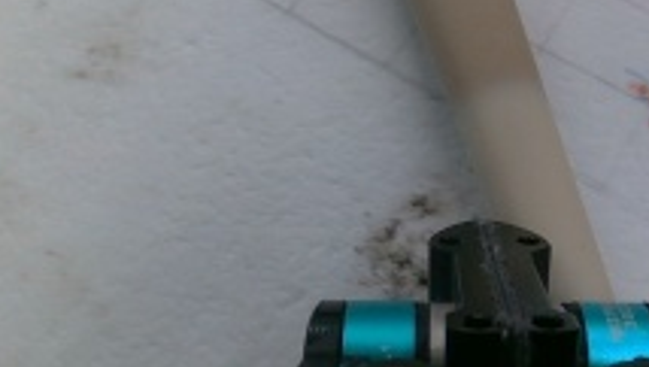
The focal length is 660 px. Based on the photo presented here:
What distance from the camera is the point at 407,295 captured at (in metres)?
0.11

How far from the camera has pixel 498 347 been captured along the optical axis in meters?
0.07

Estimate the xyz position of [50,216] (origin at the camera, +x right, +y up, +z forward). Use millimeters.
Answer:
(-50, -7, 129)

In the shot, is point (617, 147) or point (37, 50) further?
point (37, 50)

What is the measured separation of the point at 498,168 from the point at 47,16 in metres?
0.10

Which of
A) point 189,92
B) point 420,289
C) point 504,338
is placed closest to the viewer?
point 504,338

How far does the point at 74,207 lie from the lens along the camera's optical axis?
129 mm

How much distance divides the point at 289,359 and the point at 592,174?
0.213ft

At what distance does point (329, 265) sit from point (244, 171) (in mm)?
25

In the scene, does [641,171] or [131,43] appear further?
[131,43]

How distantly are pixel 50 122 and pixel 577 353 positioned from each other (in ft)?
0.36

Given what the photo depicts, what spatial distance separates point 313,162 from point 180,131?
0.088ft

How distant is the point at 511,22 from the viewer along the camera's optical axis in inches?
4.35

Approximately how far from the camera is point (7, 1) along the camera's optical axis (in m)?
0.15

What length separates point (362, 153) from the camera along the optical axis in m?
0.13

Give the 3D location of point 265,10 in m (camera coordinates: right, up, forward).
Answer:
(-0.011, 0.035, 0.142)

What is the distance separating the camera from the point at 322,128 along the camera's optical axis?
0.13 meters

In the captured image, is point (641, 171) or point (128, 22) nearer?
point (641, 171)

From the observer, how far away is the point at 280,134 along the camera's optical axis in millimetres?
130

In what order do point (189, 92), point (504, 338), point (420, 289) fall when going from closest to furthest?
point (504, 338), point (420, 289), point (189, 92)

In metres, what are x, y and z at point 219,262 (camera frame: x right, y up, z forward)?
(-0.018, -0.014, 0.122)

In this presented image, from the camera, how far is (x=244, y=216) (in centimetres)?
12.4

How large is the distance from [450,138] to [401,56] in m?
0.02
